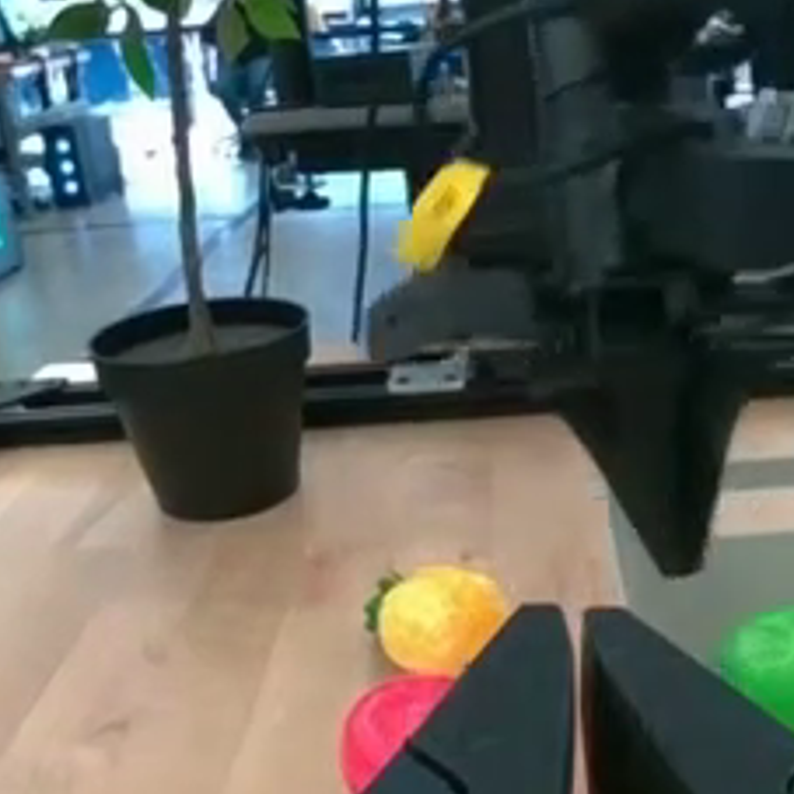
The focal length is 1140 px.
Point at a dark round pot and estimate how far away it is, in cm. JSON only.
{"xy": [208, 403], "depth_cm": 58.6}
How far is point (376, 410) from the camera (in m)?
0.733
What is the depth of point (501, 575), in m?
0.538
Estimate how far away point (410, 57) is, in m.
1.162
